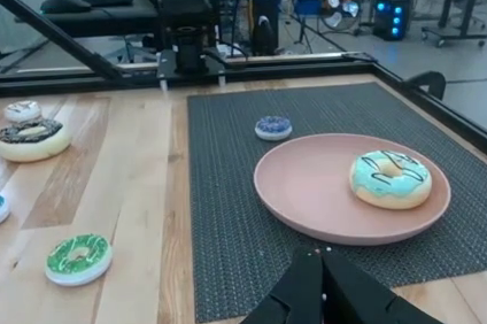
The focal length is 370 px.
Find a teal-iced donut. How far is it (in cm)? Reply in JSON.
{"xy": [391, 178], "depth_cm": 36.2}
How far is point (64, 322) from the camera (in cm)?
26.7
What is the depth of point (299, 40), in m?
2.697
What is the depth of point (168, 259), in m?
0.321
